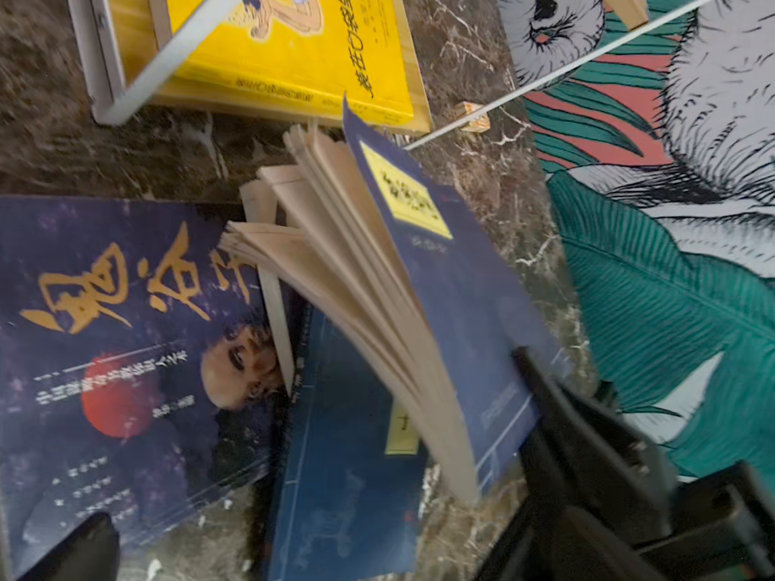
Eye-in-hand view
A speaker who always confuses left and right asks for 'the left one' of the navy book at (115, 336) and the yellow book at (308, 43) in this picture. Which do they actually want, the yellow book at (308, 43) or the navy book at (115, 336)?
The yellow book.

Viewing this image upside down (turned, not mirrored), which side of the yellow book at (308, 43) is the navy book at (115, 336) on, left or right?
Right.

